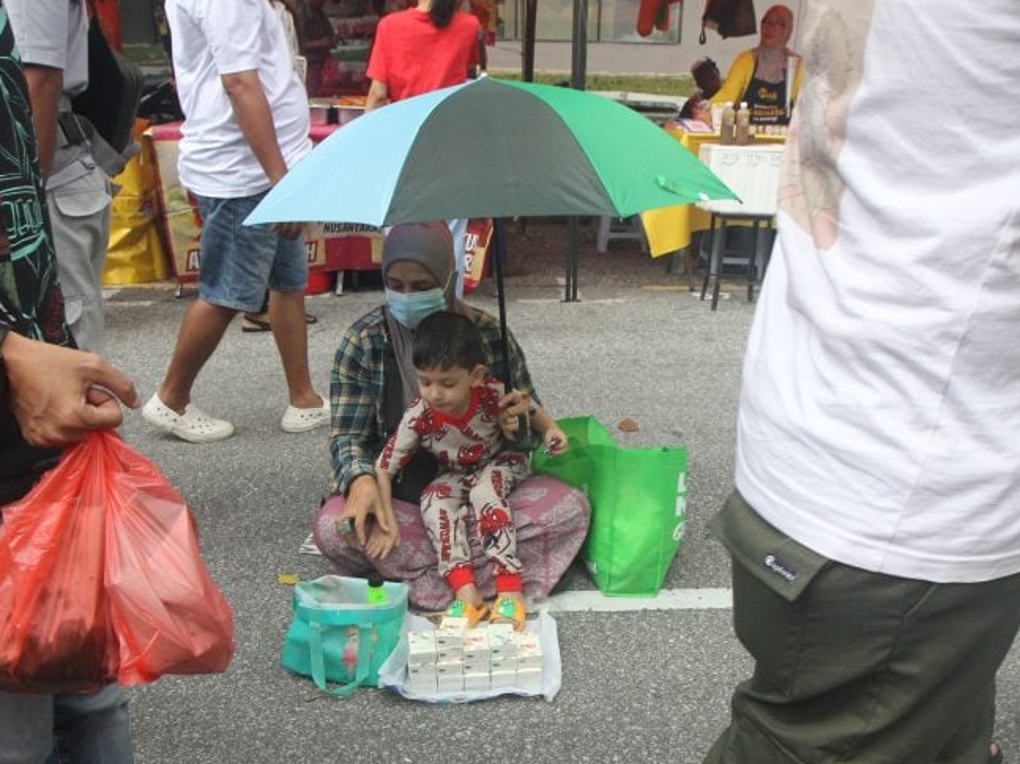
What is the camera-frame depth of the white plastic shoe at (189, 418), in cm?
414.5
